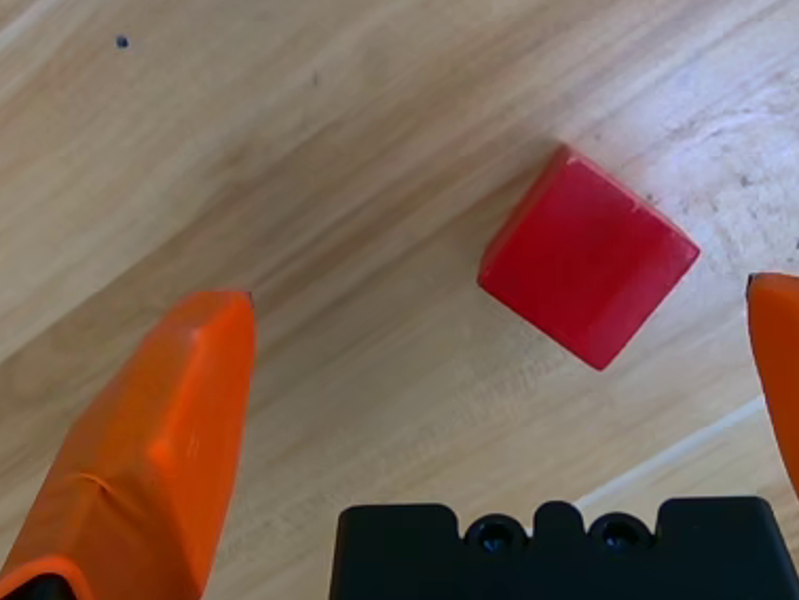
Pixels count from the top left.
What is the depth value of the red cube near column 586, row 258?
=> 20.4 centimeters from the camera.
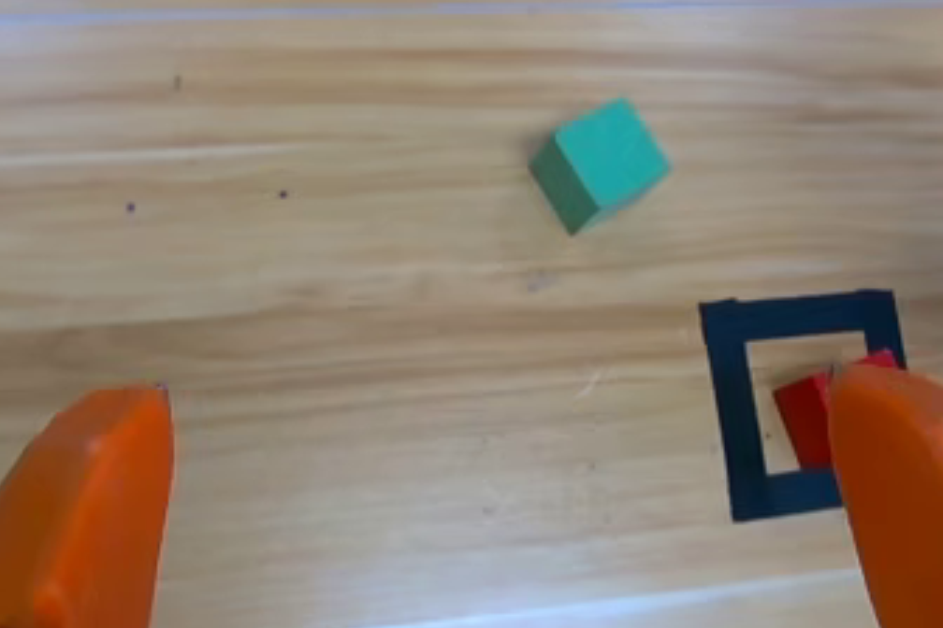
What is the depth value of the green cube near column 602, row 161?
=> 48.4 centimeters from the camera.
